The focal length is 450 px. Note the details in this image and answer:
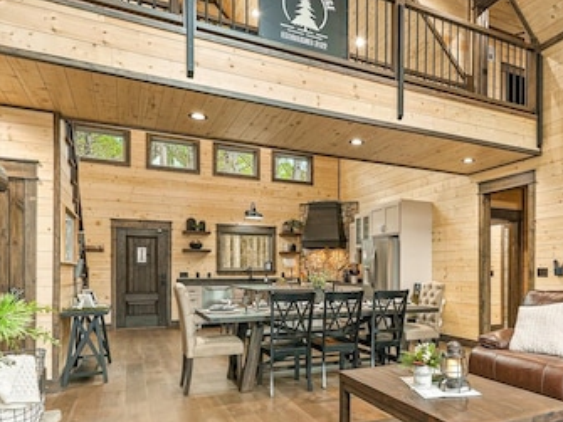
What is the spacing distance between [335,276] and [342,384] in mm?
7269

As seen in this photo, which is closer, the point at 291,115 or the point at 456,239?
the point at 291,115

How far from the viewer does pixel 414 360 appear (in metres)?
2.71

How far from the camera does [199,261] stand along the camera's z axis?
10.1m

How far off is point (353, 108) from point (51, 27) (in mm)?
2386

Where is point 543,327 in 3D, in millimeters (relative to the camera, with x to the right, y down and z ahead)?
(2293, 1004, 3528)

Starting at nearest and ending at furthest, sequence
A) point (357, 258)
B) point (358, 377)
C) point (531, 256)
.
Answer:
1. point (358, 377)
2. point (531, 256)
3. point (357, 258)

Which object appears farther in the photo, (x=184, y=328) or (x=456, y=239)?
(x=456, y=239)

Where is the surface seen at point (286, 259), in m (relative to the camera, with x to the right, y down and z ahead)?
(0.20, 1.14, 10.60)

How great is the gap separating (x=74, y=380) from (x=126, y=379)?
0.49m

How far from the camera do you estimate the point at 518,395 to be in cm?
227

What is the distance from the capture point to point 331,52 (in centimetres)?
450

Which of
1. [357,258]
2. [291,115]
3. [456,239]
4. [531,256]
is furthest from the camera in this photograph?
[357,258]

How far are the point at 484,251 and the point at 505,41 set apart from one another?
2.76 meters

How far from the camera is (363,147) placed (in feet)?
17.6

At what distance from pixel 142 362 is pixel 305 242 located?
4.88 metres

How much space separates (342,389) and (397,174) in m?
6.32

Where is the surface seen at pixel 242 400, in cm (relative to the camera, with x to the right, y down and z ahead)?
(-33, 176, 419)

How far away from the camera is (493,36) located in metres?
5.03

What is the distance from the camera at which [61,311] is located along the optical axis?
191 inches

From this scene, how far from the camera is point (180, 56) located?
158 inches

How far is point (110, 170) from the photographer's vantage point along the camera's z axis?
9.83 meters

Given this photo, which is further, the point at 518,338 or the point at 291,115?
the point at 291,115
